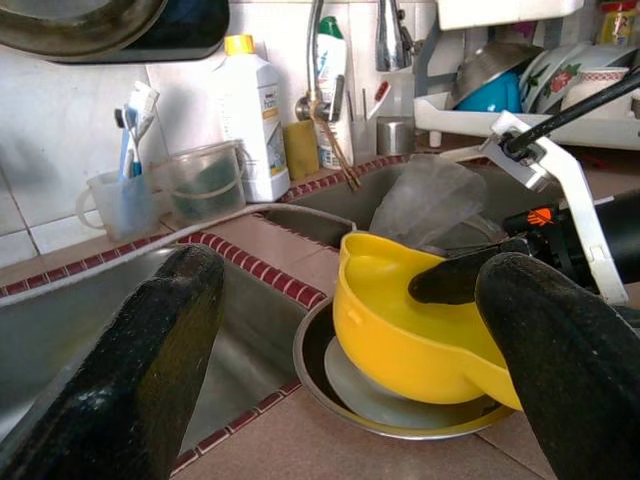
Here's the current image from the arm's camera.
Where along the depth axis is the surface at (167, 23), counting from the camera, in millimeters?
492 mm
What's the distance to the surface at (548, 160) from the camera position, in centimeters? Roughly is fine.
20 cm
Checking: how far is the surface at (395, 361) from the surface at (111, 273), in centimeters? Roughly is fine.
40 cm
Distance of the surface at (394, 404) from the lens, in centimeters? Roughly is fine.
23 cm
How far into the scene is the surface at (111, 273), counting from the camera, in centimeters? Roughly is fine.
48 cm
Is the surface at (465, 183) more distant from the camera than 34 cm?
yes
